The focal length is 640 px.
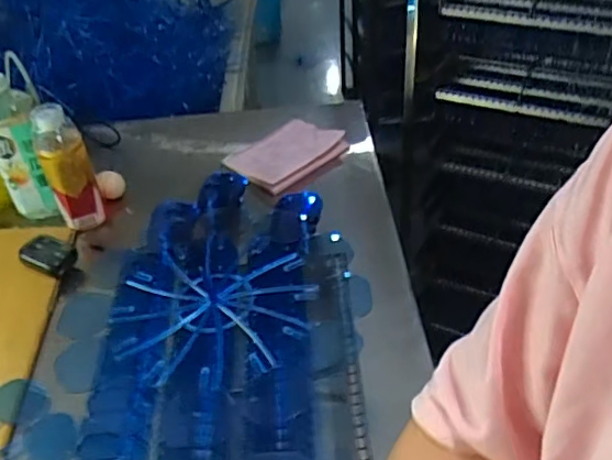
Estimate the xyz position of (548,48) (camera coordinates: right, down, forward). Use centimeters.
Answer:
(41.3, -30.7, 107.6)

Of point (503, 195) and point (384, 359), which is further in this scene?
point (503, 195)

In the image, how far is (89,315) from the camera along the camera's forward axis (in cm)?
67.8

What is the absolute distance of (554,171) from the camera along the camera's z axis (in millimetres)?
1155

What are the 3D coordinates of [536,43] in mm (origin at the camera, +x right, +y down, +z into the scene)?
(390, -315, 1070)

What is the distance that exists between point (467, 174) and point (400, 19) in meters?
0.931

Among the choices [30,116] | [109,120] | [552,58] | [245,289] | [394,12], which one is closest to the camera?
[245,289]

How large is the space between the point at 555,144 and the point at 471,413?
891 mm

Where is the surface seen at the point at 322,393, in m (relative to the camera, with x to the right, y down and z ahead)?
(0.019, 0.183, 0.714)

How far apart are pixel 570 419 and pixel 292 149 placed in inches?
31.78

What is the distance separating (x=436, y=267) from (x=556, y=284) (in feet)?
3.772

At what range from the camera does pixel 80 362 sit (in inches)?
24.55

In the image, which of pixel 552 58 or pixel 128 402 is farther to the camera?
pixel 552 58

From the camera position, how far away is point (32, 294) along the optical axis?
84.4cm

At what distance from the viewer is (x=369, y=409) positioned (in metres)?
0.747

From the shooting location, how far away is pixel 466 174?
126.0 cm

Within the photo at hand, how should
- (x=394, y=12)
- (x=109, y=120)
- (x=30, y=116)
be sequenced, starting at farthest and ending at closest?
(x=394, y=12)
(x=109, y=120)
(x=30, y=116)

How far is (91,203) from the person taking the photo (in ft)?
3.084

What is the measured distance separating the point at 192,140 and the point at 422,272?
593 mm

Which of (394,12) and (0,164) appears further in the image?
(394,12)

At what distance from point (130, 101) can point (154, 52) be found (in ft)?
0.429

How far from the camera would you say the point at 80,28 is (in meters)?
1.304

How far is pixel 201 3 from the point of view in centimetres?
193.6
